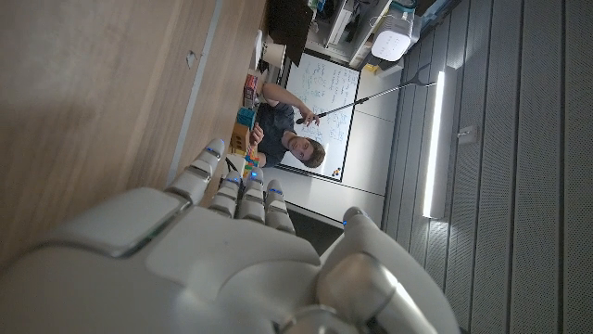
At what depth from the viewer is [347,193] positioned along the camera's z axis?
7.885 ft

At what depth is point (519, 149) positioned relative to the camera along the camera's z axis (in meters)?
1.25

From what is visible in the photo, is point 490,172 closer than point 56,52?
No

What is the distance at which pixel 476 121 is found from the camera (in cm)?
156.3

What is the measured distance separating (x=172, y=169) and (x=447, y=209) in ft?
6.48

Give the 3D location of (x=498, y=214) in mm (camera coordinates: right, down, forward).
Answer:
(1284, 246, 1277)

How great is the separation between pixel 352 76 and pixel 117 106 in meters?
2.50

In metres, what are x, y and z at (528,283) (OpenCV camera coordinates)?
(1.232, 0.537, 1.073)

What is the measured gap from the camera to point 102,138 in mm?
136

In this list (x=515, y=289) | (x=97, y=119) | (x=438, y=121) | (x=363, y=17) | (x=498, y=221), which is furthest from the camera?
(x=363, y=17)

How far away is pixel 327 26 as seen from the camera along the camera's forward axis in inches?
92.13

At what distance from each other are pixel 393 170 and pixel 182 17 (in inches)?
101.71

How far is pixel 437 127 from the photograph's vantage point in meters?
1.75

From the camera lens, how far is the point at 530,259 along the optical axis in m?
1.09

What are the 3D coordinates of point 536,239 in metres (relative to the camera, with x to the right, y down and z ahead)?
(1.287, 0.330, 1.082)

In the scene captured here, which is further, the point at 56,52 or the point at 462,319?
the point at 462,319

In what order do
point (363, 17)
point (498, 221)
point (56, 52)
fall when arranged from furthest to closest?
point (363, 17) > point (498, 221) > point (56, 52)

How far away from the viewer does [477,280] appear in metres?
1.31

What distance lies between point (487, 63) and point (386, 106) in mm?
1086

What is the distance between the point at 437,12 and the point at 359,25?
0.84 meters

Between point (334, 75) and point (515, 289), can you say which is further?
point (334, 75)

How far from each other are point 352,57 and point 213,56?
7.945 feet

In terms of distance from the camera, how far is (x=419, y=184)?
6.493 feet
